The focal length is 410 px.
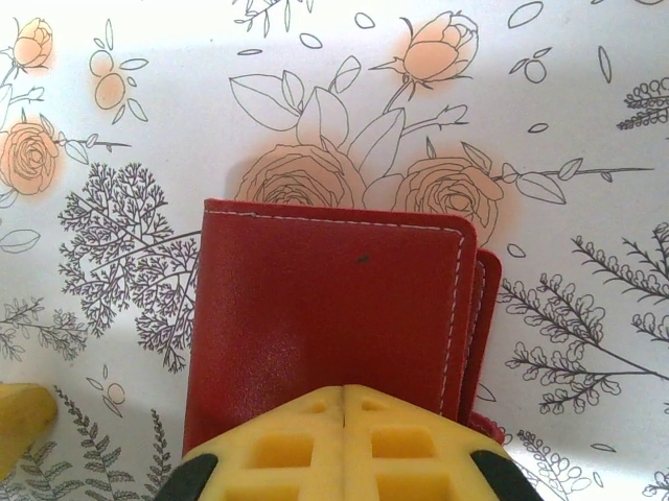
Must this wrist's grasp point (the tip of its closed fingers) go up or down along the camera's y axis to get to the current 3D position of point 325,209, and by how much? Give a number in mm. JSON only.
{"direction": "up", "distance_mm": 45}

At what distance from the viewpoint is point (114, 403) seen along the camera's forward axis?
14.0cm

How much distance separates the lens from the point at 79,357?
14.3 cm

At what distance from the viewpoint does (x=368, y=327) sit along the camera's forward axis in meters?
0.09

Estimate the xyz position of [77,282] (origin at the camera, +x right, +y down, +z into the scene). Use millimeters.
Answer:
(-91, 11, 142)

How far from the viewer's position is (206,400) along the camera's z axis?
0.350ft

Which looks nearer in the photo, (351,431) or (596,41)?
(351,431)

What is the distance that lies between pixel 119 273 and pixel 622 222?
0.15 meters

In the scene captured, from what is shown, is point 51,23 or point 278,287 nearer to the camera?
point 278,287

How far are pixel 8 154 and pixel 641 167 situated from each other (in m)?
0.20

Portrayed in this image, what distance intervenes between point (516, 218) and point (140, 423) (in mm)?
134

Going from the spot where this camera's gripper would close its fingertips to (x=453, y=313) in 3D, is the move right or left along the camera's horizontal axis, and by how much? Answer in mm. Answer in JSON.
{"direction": "right", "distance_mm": 24}

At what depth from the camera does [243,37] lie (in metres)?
0.12

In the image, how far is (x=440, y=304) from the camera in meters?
0.09

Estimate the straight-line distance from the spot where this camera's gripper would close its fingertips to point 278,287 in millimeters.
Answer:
31

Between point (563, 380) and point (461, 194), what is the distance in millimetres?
52

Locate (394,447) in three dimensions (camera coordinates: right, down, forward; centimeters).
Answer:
(1.0, 3.5, 7.1)

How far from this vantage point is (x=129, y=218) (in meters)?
0.13

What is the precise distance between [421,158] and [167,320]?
0.09m

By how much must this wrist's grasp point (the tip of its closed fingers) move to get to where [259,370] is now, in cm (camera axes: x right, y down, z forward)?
(-2.1, -0.6, 0.8)

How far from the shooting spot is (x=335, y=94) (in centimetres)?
11.2

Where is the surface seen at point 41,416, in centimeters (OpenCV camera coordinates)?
(-10.6, 6.0, 14.4)

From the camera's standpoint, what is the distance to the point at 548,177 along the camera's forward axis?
97 mm

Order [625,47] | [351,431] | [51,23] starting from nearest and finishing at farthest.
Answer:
[351,431], [625,47], [51,23]

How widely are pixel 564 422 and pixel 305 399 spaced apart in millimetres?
65

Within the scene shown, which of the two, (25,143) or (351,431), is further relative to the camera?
(25,143)

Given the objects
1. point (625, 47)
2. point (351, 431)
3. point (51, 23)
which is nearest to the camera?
point (351, 431)
